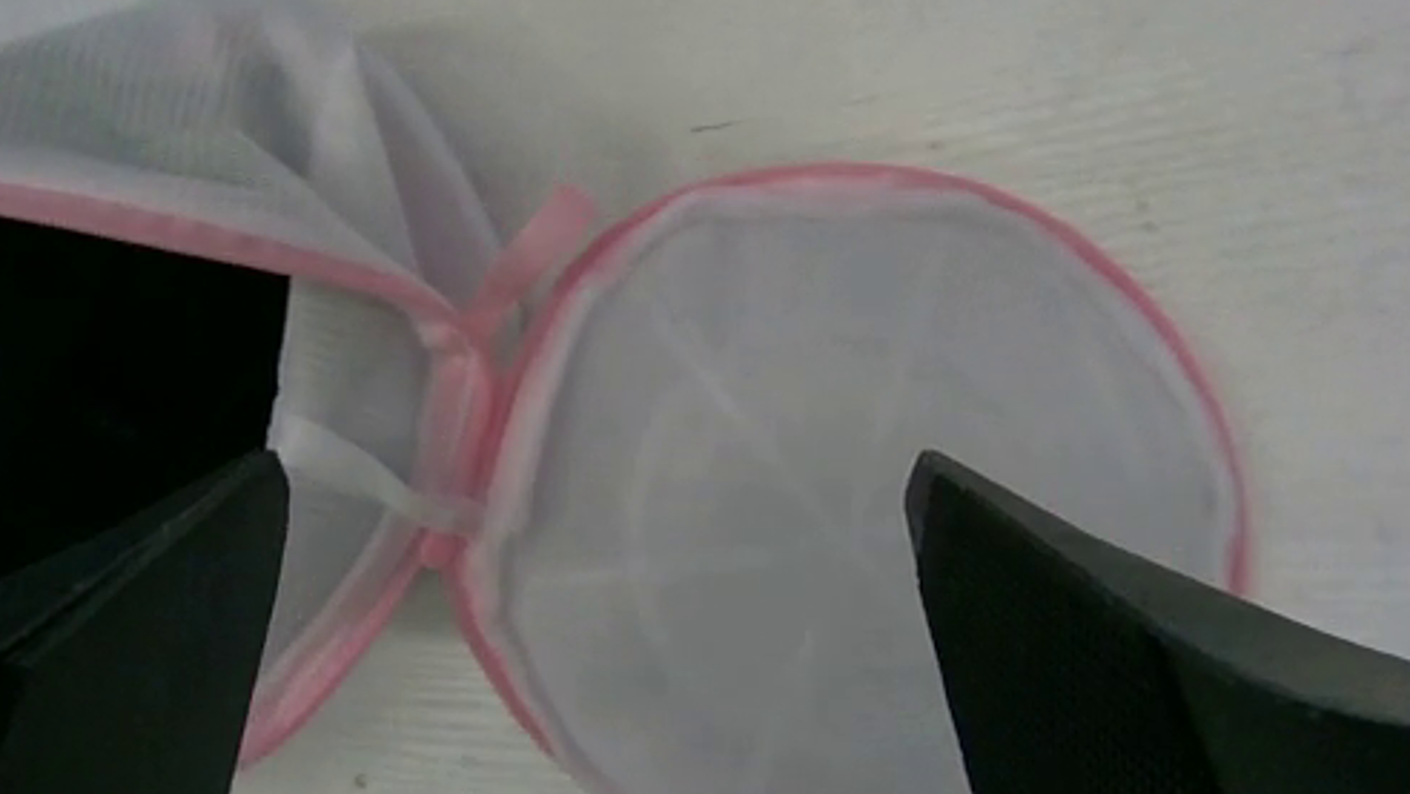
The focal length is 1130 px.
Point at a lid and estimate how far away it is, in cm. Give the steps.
Position in the image: (591, 485)
Endpoints: (592, 789), (1080, 238)
Size in pixels = √((1080 - 592)² + (789 - 238)²) = 736 px
Actual size ≈ 17.3 cm
Distance from the camera = focal length × actual size / size in pixels = 1130 × 17.3 / 736 = 26.6 cm
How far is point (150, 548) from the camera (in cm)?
10.7
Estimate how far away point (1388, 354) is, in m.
0.219
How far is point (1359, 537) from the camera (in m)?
0.220
